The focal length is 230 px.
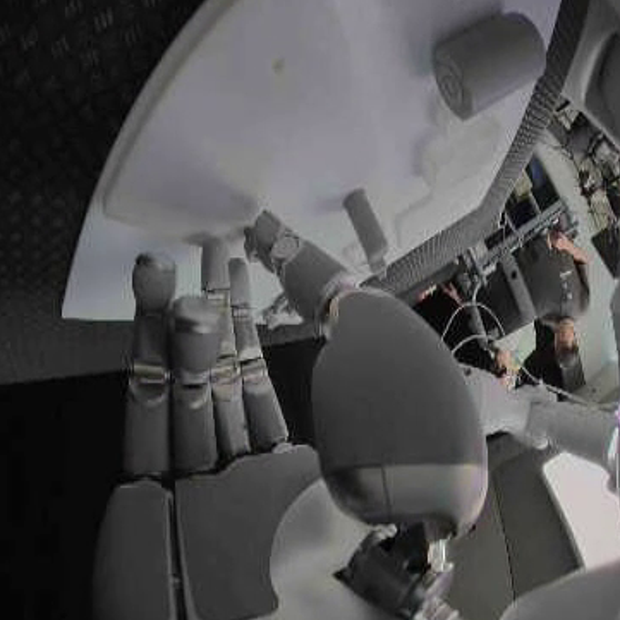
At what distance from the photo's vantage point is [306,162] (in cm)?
10.9

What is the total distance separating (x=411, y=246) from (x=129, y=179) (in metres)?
0.360

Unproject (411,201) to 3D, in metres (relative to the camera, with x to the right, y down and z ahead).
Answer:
(0.105, -0.089, 0.215)

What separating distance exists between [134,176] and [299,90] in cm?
7.0

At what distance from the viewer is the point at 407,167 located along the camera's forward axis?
160mm

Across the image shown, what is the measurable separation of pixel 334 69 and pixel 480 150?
0.181 metres

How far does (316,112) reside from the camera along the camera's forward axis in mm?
87

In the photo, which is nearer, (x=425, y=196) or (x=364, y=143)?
(x=364, y=143)

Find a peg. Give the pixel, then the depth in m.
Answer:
[368,229], 0.138 m

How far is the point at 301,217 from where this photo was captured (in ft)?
0.480

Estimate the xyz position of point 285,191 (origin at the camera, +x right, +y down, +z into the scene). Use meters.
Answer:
(-0.013, -0.052, 0.120)

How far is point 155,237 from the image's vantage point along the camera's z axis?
10.9 centimetres

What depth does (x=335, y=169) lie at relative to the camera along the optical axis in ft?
0.405

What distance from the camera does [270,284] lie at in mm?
236

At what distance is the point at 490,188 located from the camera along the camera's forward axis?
0.279 metres

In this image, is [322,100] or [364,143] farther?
[364,143]

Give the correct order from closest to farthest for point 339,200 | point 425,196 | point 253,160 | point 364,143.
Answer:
point 253,160 < point 364,143 < point 339,200 < point 425,196
